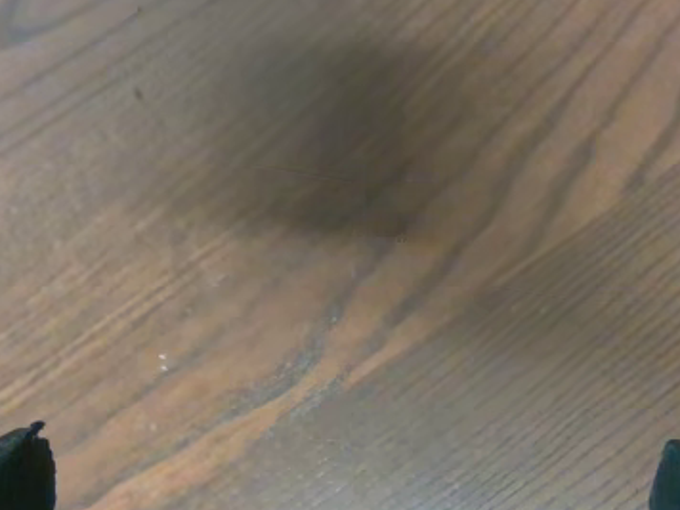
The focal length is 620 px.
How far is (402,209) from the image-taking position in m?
0.272

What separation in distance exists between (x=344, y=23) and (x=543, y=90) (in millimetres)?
99

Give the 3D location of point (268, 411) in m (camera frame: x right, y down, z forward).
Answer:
(-0.030, 0.067, 0.263)

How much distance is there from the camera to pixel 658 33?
0.883ft

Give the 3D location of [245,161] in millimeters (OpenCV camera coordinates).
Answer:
(-44, -44, 290)

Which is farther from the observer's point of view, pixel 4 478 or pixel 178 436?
pixel 178 436

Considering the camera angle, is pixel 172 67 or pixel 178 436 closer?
pixel 178 436

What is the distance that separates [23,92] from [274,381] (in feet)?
0.661

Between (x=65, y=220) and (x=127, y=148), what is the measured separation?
46 mm

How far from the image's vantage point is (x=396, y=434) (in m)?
0.252

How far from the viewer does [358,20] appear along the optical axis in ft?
0.973

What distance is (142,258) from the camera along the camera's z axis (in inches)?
11.37

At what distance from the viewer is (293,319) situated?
0.885ft

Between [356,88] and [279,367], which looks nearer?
[279,367]

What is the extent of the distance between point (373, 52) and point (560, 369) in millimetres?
165

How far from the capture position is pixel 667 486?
0.090 metres

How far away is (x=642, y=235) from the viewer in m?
0.251

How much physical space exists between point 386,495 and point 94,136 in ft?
0.715

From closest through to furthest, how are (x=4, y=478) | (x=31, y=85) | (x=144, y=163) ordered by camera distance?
(x=4, y=478) → (x=144, y=163) → (x=31, y=85)

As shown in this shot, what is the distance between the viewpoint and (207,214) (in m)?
0.288

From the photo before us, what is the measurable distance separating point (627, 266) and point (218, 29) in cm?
22.0

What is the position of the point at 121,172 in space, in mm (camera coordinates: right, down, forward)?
(-106, -40, 301)

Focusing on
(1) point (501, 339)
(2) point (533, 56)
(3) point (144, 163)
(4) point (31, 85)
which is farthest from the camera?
(4) point (31, 85)
